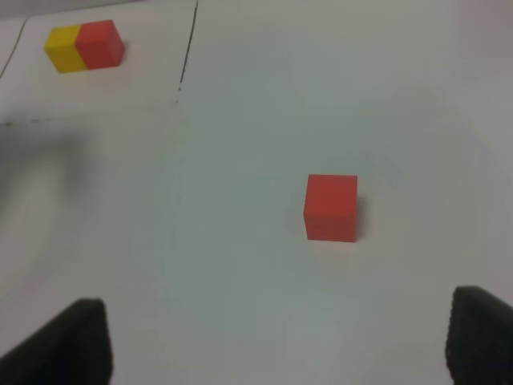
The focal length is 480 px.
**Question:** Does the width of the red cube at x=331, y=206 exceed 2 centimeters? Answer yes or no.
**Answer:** Yes

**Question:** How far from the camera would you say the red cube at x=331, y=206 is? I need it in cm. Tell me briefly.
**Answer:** It's 37.1 centimeters away.

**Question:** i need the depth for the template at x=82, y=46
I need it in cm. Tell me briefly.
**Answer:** Maybe 57.9 centimeters.

